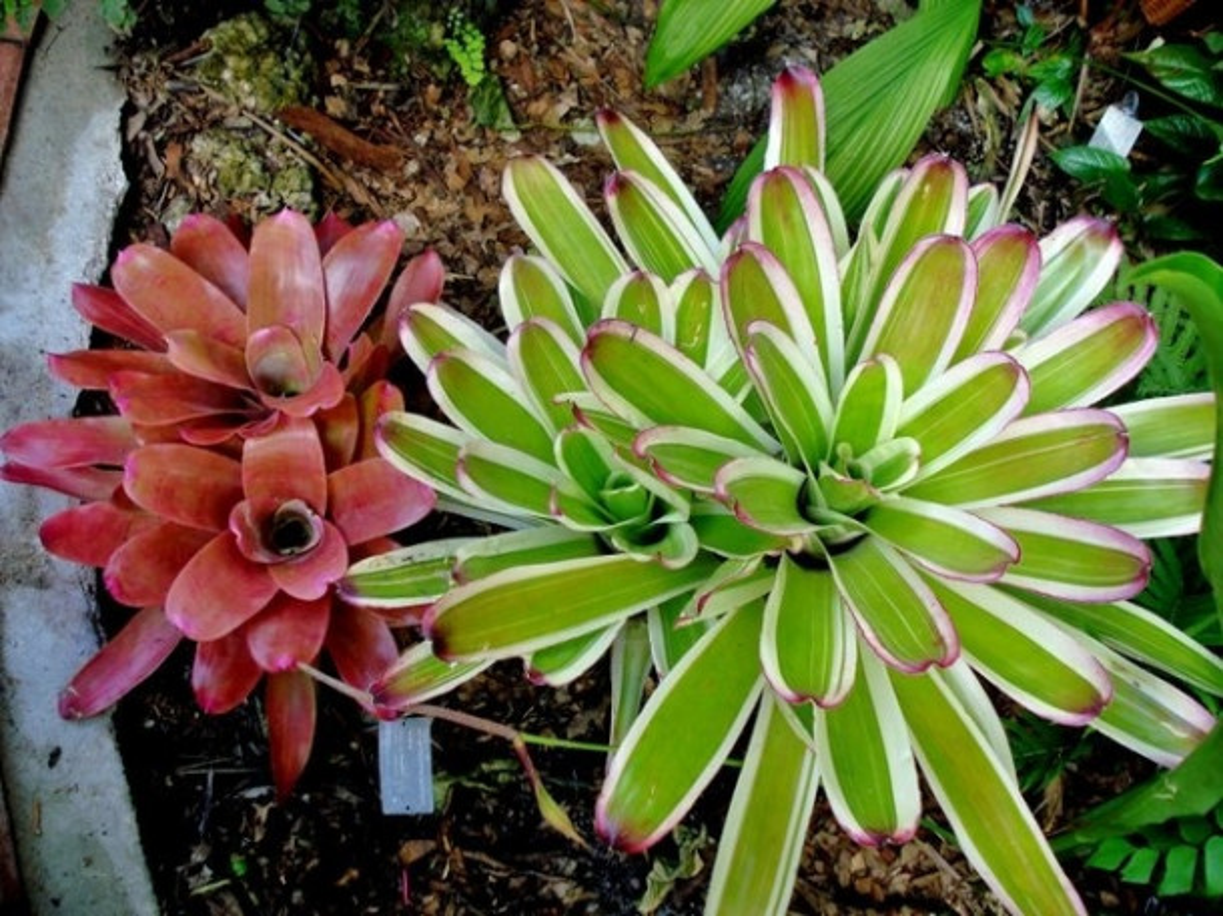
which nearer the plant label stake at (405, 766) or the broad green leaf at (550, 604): The broad green leaf.
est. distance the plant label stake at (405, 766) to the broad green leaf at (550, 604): 0.33 m.
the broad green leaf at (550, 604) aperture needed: 0.05 m.
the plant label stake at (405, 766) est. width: 0.05 m.
